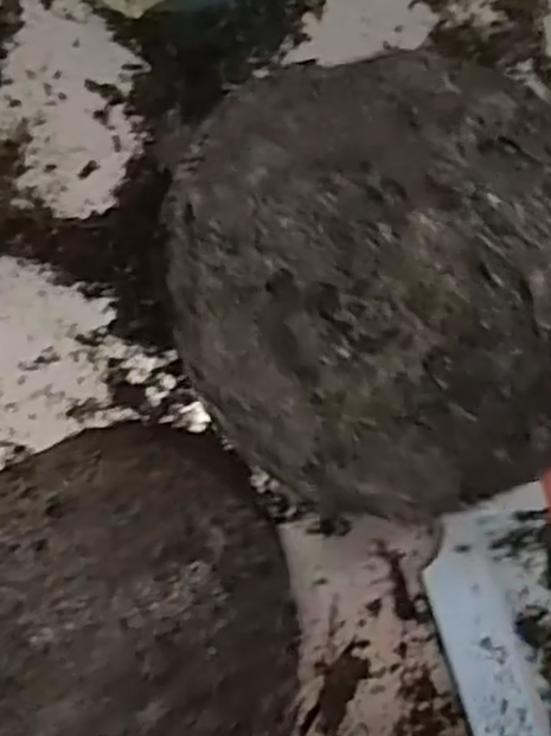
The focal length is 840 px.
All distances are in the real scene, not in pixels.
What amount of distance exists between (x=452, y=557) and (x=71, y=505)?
0.901 ft

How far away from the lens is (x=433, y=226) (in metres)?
0.36

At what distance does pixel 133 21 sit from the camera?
25.32 inches

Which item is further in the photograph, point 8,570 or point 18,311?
point 18,311

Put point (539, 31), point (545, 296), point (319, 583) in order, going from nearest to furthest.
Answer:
point (545, 296) → point (319, 583) → point (539, 31)

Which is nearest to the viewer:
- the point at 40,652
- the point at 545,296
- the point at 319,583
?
the point at 545,296

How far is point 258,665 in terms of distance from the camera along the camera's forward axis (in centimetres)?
40.3

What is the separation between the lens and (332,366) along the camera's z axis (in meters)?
0.37

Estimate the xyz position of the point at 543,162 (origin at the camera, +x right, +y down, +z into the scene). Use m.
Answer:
(0.115, -0.088, 0.357)

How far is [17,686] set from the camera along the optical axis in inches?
15.41

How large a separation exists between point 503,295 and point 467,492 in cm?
8.5

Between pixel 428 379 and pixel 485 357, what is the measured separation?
2.6 cm

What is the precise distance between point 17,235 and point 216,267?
30.7 centimetres

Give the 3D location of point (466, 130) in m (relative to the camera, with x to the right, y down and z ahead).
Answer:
(0.083, -0.103, 0.360)

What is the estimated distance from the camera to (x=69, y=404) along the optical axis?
2.001 feet

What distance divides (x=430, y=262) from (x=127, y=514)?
188 mm

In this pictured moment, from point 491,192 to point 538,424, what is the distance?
101mm

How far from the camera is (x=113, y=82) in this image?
642mm

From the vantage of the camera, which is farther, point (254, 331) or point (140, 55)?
point (140, 55)

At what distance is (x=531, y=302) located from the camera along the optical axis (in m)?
0.35

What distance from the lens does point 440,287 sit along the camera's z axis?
0.36 metres

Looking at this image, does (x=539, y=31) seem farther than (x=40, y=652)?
Yes

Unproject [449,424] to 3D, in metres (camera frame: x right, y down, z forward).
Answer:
(0.074, 0.024, 0.360)
